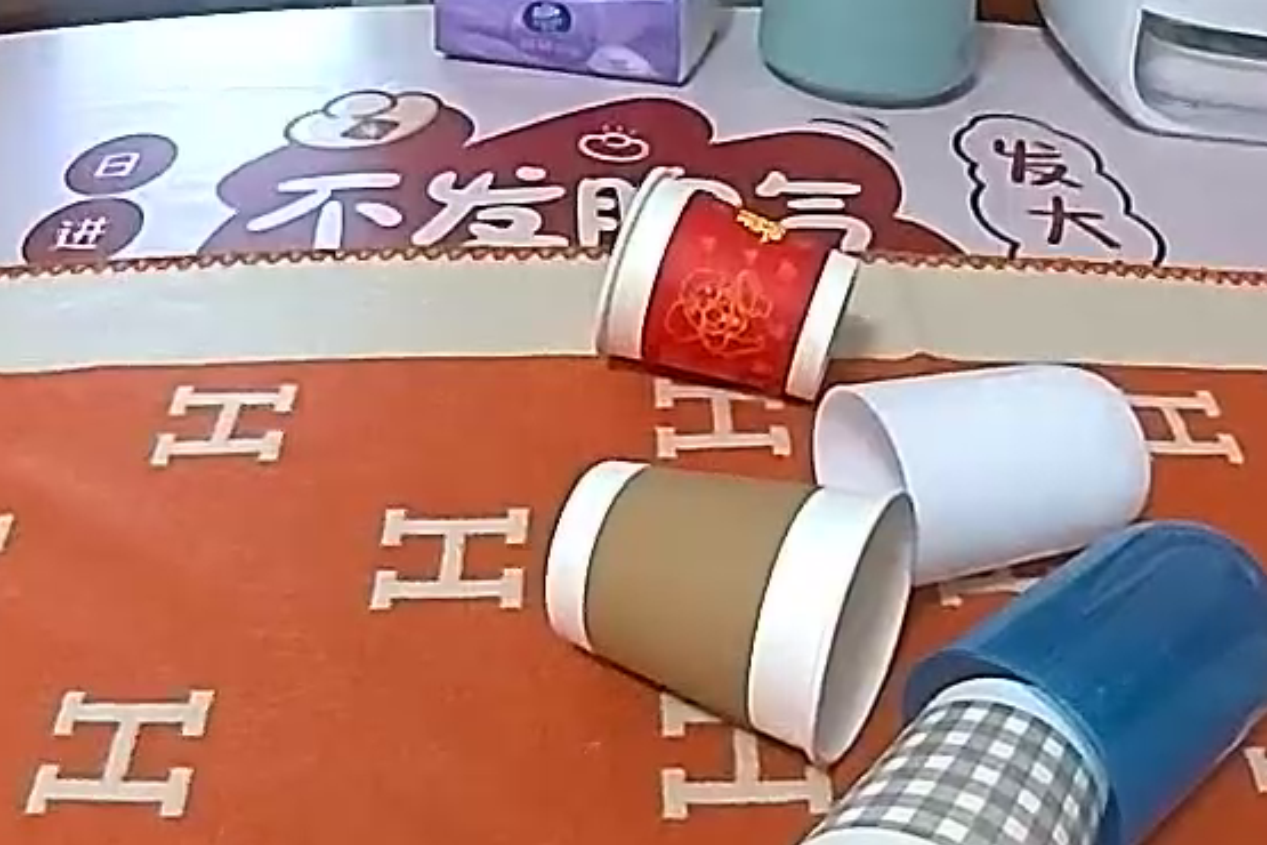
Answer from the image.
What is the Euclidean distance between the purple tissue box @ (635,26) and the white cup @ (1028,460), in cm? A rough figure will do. That's roughly 39 cm.
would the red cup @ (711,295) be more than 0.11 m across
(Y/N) N
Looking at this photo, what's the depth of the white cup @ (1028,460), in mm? I'd say 403 mm.
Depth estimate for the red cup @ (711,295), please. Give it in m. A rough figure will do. It's about 0.46 m away.
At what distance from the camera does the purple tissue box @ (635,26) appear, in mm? Close to 674 mm.
